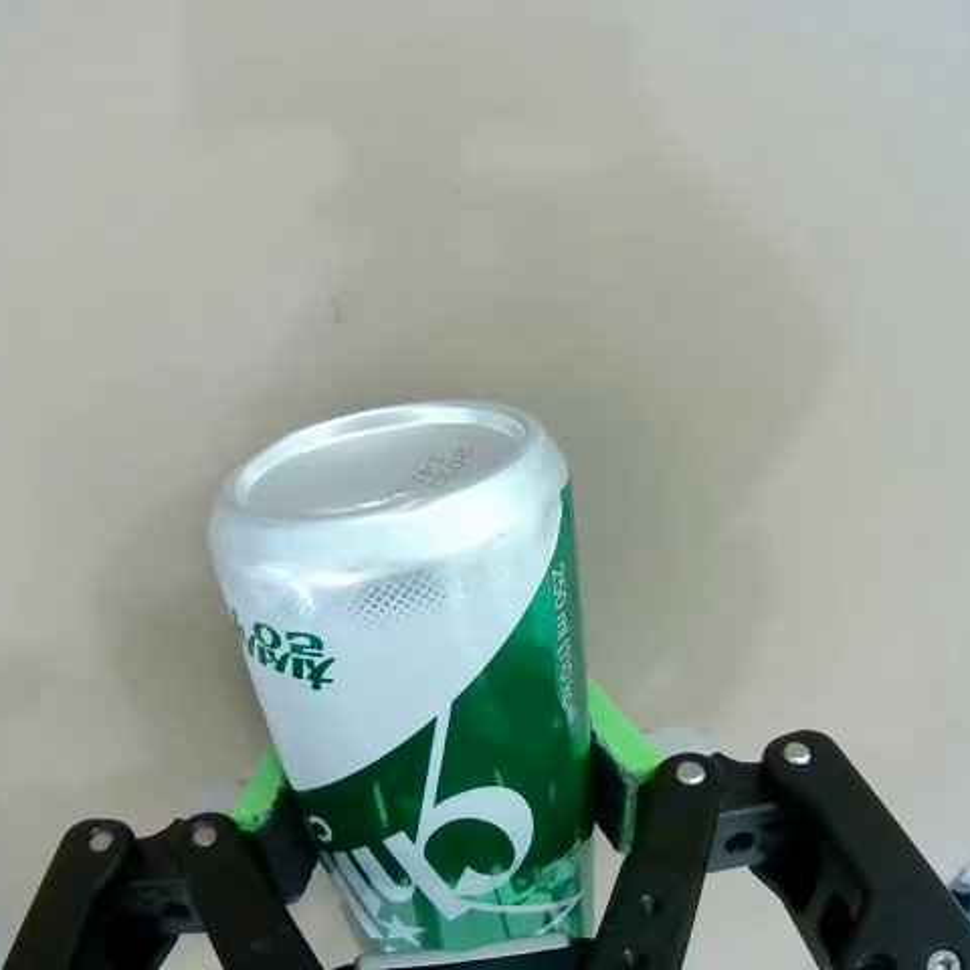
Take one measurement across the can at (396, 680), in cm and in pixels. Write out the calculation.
Real span: about 5.0 cm
Edges: (256, 692), (583, 664)
Span in the image = sqrt((583 - 256)^2 + (692 - 664)^2) = 328 px
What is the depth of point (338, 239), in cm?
12.5
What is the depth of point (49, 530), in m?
0.139
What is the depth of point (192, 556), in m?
0.144
